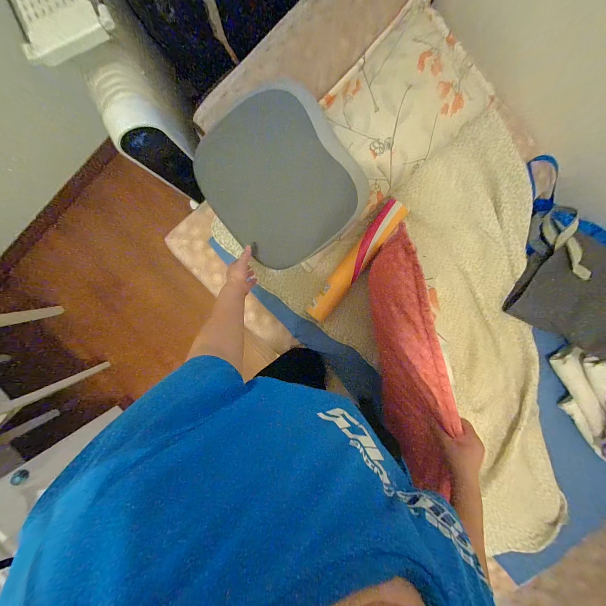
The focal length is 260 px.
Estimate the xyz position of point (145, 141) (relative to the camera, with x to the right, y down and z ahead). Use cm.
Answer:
(-38.4, -39.4, 62.6)

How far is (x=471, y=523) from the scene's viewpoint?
0.402 m

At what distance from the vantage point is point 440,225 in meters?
0.771

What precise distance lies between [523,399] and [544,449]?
6.09 inches

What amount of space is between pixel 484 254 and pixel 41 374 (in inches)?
63.92

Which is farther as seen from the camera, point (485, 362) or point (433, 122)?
point (485, 362)

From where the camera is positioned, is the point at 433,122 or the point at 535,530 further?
the point at 535,530

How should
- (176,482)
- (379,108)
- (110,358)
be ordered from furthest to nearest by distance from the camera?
1. (110,358)
2. (379,108)
3. (176,482)

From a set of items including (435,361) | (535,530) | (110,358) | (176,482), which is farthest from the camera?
(110,358)

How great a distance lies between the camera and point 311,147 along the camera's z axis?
625 mm

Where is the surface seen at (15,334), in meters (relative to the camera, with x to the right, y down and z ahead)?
(-1.046, 0.114, 0.933)

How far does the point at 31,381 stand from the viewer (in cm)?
96.9

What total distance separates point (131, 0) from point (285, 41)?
0.329m

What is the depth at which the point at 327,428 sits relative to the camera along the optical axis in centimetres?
26.6

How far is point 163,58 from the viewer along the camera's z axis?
613 mm

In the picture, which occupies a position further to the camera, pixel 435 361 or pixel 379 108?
pixel 379 108

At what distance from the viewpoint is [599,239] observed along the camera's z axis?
754mm

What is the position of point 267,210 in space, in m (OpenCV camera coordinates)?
(-0.091, -0.240, 0.666)

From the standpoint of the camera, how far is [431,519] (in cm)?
22.8

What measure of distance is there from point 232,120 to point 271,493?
0.688 metres

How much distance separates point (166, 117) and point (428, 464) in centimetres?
100.9

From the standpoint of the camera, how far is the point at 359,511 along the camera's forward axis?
22.5cm

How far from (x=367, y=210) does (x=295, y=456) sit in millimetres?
631
